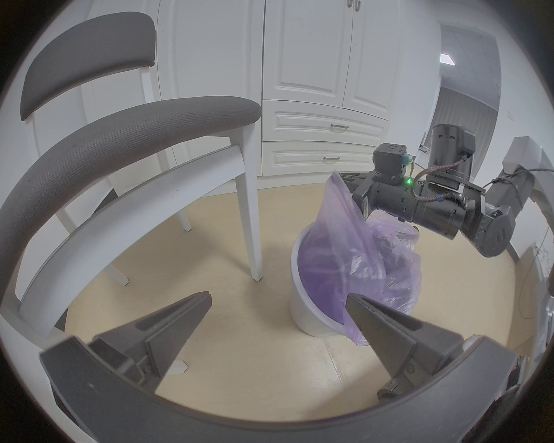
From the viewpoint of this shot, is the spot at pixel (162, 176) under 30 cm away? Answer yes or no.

Yes

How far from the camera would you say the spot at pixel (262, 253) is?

51.5 cm

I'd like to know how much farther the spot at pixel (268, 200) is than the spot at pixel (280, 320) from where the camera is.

38.9 cm

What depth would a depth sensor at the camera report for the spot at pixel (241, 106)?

11.9 cm

